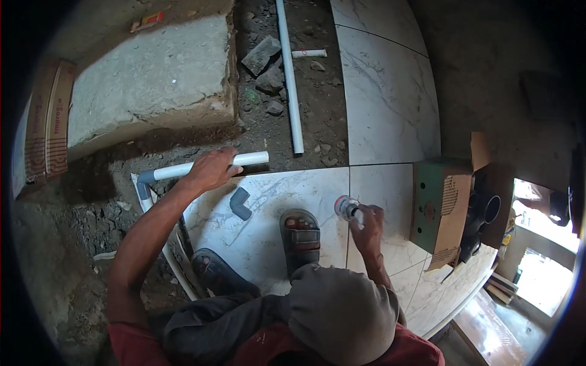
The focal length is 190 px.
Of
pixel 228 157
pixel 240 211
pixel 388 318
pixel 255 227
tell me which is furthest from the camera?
pixel 255 227

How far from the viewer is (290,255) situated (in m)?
0.514

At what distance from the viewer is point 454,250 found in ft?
1.406

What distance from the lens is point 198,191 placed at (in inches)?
11.91

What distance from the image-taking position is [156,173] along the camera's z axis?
0.349 m

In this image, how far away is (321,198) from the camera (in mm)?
552

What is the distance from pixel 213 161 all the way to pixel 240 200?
16.4 cm

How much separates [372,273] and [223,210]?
422 mm

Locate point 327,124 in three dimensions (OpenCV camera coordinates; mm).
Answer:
(89, -201, 535)

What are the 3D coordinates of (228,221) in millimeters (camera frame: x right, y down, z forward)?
(-196, 88, 502)

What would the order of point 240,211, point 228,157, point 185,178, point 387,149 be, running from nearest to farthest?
point 185,178
point 228,157
point 240,211
point 387,149

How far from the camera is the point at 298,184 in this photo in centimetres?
52.7

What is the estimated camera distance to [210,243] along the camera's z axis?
0.503m

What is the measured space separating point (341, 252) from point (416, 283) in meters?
0.683

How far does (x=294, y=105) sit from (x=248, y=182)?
24.4cm

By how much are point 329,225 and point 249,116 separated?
1.369 feet

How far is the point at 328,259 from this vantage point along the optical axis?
60.7 centimetres

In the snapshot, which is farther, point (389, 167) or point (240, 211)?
point (389, 167)

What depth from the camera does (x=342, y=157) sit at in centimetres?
56.0

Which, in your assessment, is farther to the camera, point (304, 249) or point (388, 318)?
point (304, 249)

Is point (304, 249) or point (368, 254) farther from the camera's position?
point (304, 249)

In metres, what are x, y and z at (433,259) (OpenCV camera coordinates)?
(0.418, 0.211, 0.439)

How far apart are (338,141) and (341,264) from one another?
0.422 meters
